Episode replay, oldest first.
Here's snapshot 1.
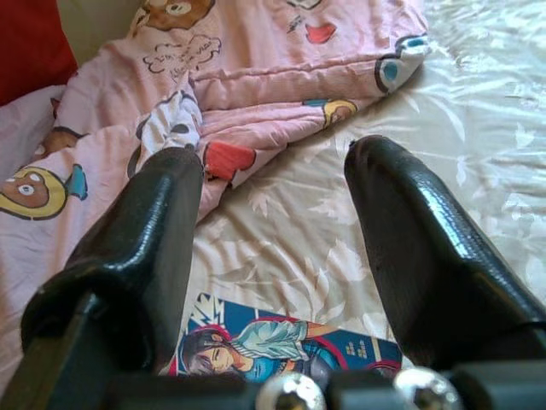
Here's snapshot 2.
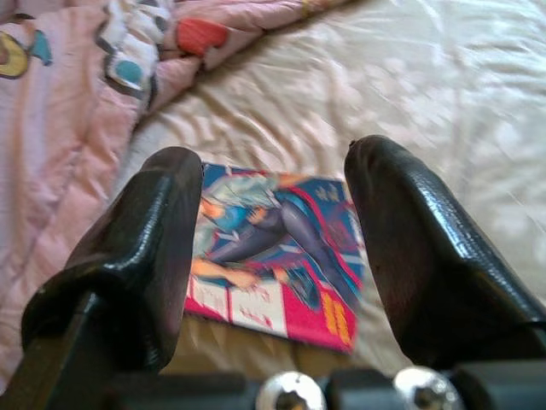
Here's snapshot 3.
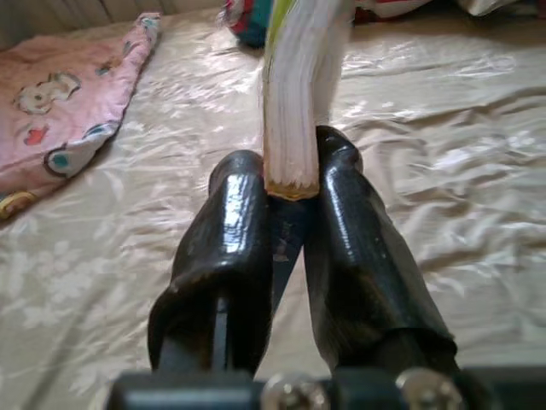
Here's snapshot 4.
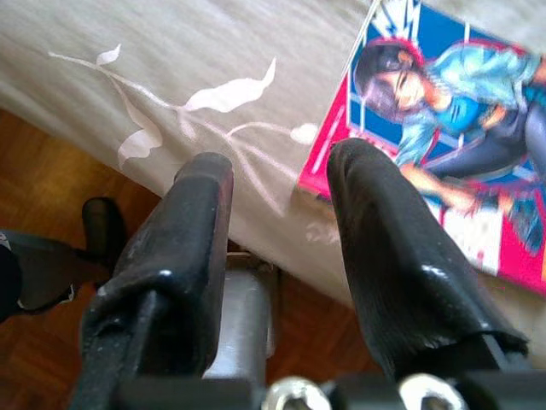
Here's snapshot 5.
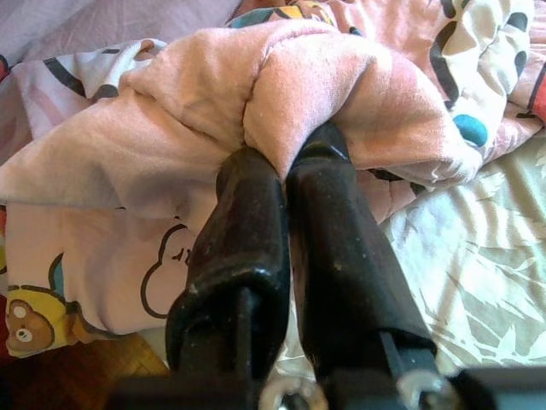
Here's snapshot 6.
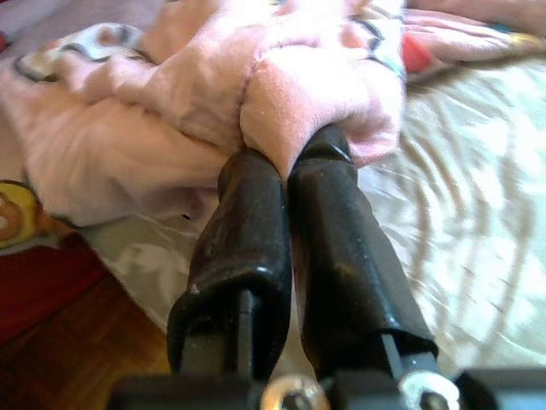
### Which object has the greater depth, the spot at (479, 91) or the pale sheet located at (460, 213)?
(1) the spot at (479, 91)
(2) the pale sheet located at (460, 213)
(1)

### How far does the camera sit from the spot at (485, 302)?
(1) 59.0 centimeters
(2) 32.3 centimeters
(2)

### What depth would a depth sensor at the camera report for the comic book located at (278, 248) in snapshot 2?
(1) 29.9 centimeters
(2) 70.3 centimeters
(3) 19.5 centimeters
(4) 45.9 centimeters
(1)

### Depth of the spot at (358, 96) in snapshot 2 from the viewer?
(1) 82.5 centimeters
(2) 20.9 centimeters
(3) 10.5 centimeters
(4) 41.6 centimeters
(4)

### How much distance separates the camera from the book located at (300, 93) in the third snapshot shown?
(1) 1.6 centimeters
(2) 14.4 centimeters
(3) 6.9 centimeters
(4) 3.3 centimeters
(3)

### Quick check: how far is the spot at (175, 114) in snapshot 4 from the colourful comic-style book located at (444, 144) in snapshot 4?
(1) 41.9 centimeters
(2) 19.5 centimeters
(2)

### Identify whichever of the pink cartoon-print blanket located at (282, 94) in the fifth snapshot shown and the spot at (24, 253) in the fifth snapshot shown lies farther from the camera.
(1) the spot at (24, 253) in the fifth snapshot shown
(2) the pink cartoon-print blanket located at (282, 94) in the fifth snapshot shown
(1)

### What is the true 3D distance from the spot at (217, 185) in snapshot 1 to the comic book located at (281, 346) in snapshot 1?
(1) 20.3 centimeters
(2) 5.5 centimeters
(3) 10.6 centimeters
(1)

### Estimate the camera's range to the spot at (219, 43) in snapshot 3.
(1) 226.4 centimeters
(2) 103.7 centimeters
(2)

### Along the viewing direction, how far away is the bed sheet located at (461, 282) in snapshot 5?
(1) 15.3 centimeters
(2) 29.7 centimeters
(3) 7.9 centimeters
(2)

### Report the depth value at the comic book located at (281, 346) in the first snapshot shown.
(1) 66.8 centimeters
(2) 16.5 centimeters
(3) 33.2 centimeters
(3)

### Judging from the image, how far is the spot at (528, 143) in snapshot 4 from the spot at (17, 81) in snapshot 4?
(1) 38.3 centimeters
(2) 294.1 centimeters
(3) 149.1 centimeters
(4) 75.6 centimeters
(1)

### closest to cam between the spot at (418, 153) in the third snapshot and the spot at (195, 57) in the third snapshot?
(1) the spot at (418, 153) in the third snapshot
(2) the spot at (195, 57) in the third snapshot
(1)

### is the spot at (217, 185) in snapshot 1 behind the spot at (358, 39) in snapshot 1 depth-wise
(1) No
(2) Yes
(1)

